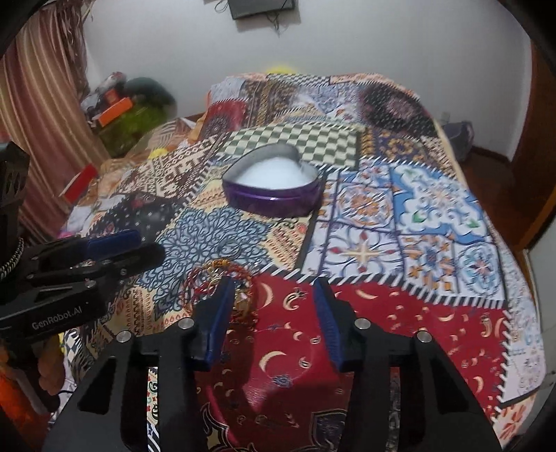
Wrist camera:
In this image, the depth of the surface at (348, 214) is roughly 0.206 metres.
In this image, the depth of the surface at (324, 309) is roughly 0.092 metres.
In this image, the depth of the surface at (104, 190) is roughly 0.729 metres.
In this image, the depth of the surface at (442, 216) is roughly 0.185 metres.
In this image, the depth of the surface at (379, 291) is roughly 0.128 metres.
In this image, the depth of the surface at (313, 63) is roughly 1.061 metres.
